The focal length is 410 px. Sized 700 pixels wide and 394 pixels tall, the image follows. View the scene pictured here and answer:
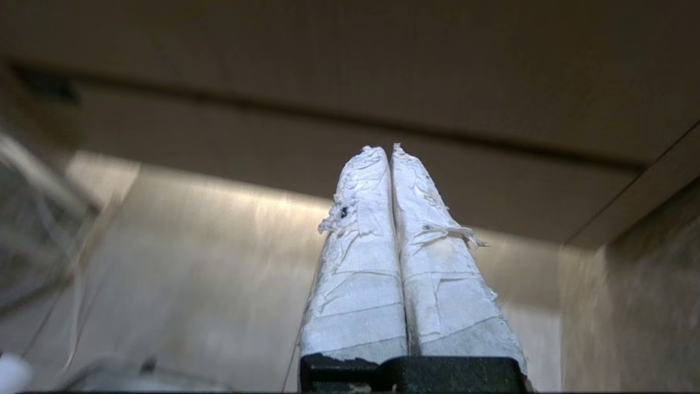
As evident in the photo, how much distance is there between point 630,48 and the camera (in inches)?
15.10

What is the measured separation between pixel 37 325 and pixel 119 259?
208 millimetres

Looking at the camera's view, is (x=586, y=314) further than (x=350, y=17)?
Yes

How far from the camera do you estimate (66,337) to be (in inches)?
35.41

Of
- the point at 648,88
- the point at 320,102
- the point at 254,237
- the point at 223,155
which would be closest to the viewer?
the point at 648,88

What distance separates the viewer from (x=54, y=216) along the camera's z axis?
36.09 inches

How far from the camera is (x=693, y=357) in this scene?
1.592 ft

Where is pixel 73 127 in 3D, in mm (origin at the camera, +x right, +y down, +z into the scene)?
(-534, -135, 786)

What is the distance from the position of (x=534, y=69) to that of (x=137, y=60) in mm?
528

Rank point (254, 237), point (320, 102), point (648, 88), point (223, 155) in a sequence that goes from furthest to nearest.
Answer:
point (254, 237), point (223, 155), point (320, 102), point (648, 88)

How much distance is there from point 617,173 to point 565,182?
66mm

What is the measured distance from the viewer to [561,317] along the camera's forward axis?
0.88 meters

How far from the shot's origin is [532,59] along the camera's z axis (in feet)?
1.38

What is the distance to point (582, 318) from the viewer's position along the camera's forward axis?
78.4 centimetres

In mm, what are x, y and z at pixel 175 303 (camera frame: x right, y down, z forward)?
(-395, 241, 932)

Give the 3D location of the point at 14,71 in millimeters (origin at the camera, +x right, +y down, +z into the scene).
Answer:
(-559, -210, 675)

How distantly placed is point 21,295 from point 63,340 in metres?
0.14

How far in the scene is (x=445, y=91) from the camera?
0.49 metres

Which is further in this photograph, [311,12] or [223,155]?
[223,155]

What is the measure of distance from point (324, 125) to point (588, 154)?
365 mm

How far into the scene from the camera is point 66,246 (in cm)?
95.4

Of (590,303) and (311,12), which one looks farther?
(590,303)

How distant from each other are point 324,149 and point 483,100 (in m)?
0.27
